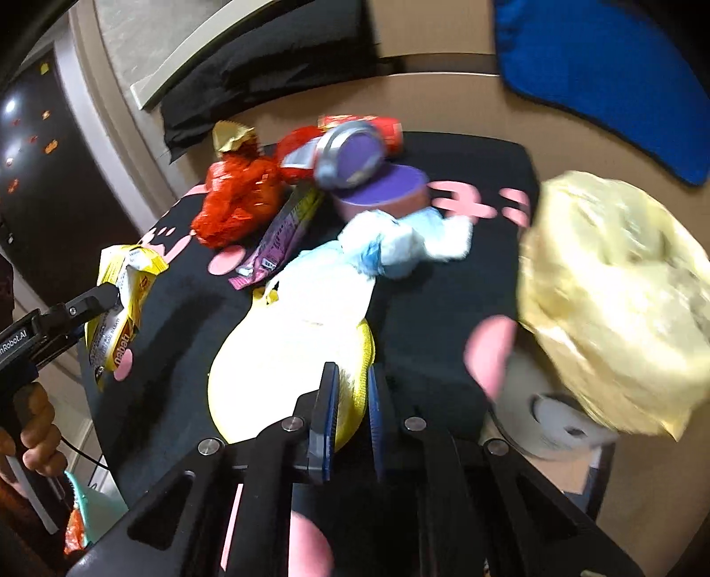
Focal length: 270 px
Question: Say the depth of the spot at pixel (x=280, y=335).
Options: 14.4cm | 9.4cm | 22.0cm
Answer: 14.4cm

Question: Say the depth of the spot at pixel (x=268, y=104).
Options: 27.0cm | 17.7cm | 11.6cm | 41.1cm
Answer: 41.1cm

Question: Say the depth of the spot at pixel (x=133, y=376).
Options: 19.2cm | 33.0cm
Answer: 19.2cm

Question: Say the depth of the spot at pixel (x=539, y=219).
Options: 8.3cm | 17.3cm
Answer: 17.3cm

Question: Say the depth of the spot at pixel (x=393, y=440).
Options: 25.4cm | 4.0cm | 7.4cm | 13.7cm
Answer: 7.4cm

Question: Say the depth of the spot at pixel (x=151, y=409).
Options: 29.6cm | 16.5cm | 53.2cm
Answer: 16.5cm

